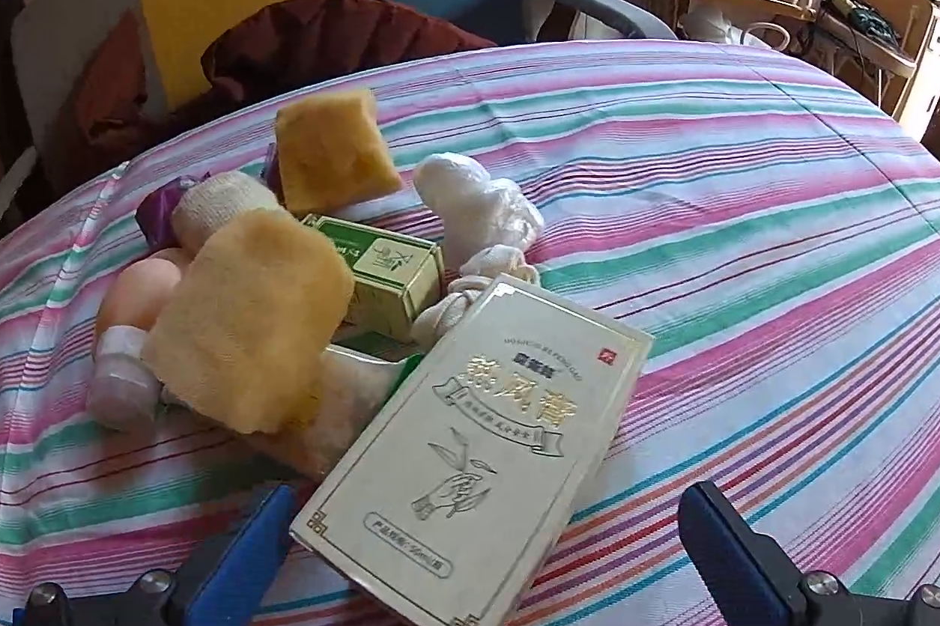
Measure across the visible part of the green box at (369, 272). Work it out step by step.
Actual size ≈ 4.3 cm
Opposite edges: (356, 328), (380, 230)
Size in the image = √((380 - 356)² + (328 - 230)²) = 101 px
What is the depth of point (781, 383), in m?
0.17
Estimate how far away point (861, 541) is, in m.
0.12
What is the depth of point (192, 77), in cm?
64.3
